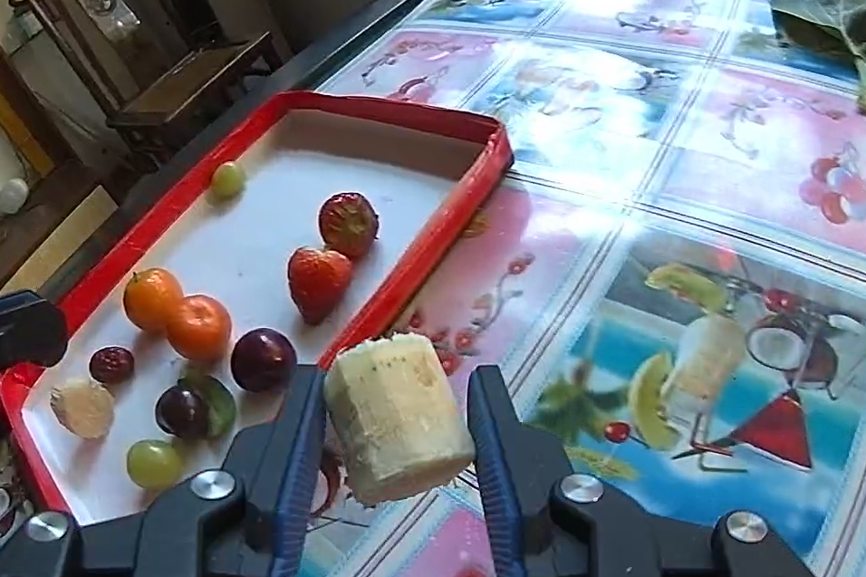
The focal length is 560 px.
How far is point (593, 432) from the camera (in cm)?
18.4
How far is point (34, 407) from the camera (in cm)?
29.3
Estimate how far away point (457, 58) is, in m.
0.406
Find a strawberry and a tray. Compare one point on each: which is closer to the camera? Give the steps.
Strawberry: at (321, 274), depth: about 25.5 cm
Tray: at (427, 168), depth: about 31.8 cm
Compare the depths: 25.5 < 31.8
Answer: strawberry
